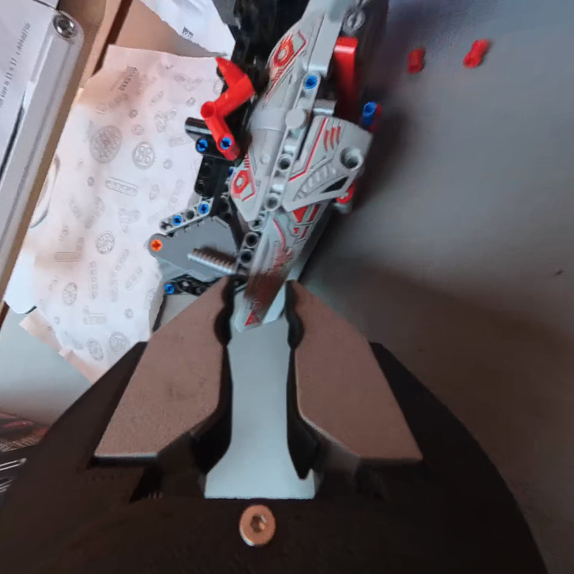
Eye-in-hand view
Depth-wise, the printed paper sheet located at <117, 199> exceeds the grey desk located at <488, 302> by 84 millimetres.
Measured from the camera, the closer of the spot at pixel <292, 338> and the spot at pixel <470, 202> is the spot at pixel <292, 338>.
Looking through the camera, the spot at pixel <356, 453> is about 63 millimetres away.
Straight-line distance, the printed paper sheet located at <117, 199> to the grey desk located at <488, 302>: 245 millimetres.
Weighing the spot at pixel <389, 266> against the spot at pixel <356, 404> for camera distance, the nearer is the spot at pixel <356, 404>.
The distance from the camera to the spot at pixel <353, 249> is 173 millimetres.
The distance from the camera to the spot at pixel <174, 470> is 59 millimetres.
